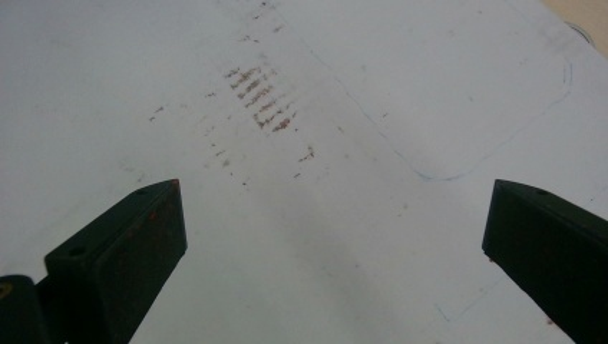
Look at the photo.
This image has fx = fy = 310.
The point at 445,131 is 0.0 inches above the table.
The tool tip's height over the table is 5.0 inches.
